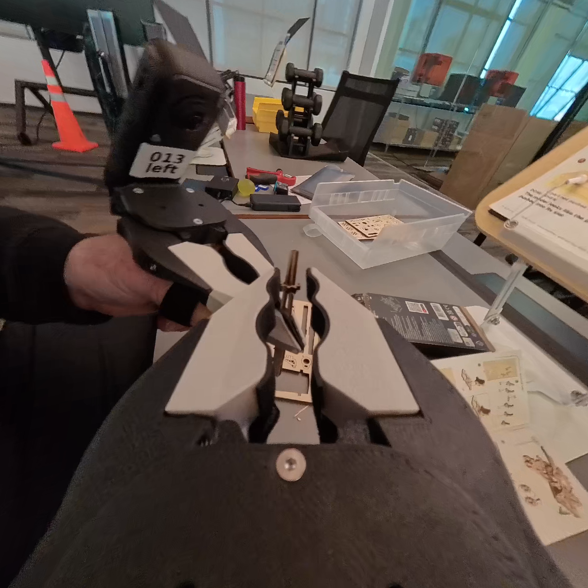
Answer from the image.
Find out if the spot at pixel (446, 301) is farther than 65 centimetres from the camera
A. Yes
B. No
B

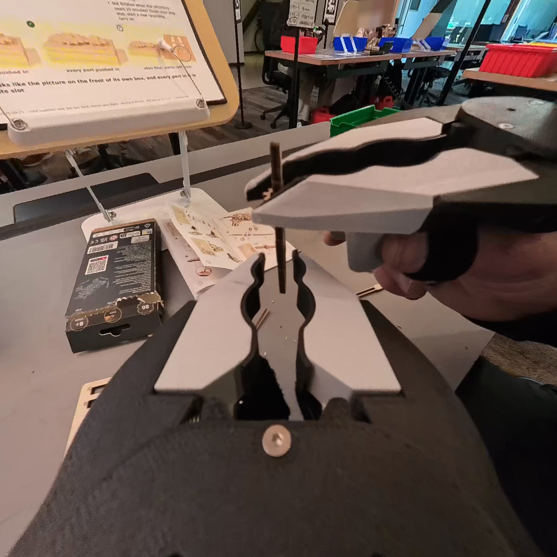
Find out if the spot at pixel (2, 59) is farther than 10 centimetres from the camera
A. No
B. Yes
B

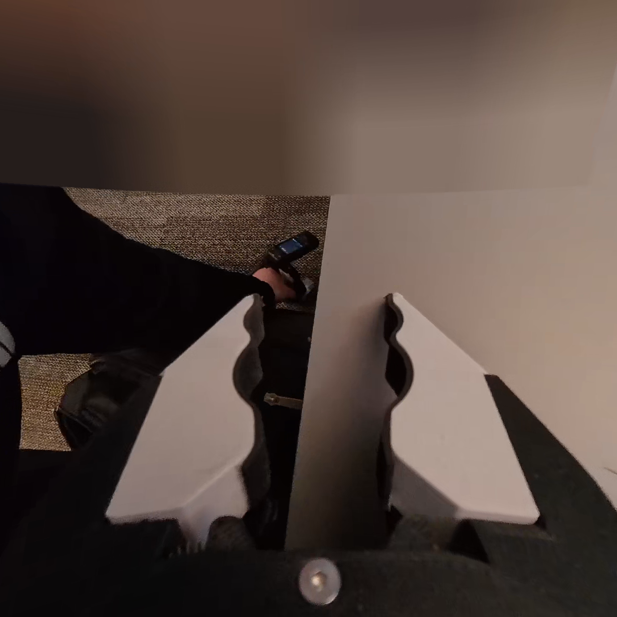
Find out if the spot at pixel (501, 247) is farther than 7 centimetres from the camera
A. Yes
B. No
A

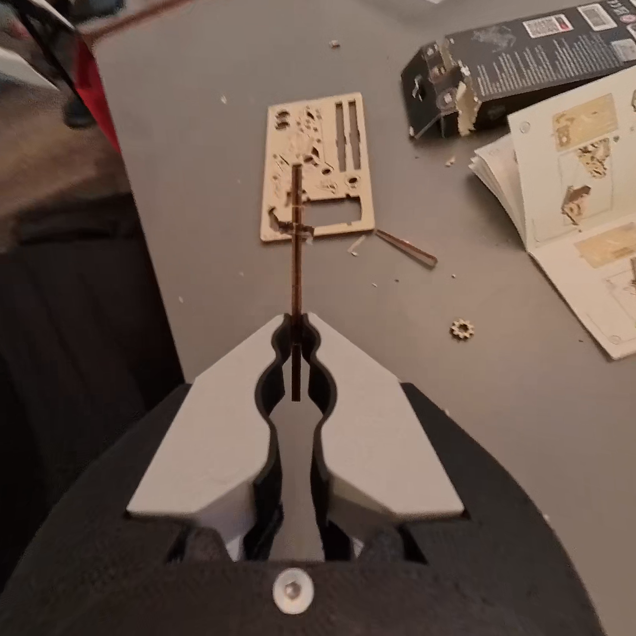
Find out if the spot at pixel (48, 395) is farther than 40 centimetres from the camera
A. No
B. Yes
A

